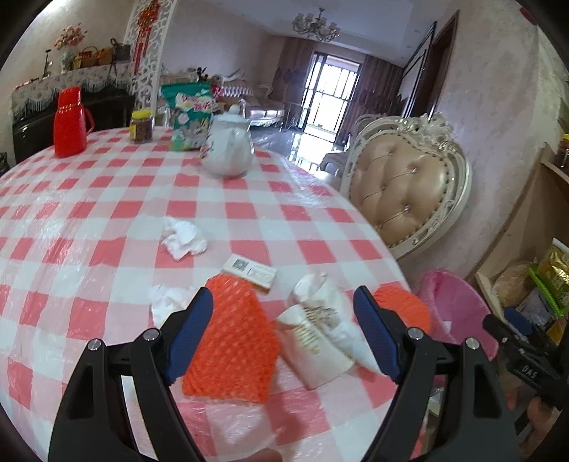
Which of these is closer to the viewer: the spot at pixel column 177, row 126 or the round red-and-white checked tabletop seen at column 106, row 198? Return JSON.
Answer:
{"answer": "round red-and-white checked tabletop seen at column 106, row 198"}
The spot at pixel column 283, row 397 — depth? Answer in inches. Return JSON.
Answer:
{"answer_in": 6.7}
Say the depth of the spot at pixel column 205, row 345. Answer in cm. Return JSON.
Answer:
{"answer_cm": 14.6}
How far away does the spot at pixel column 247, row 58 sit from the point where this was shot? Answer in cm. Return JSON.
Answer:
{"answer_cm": 369.6}
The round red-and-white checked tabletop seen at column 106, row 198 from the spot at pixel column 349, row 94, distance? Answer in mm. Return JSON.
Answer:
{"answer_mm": 5561}
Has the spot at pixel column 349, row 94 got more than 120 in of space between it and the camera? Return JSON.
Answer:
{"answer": true}
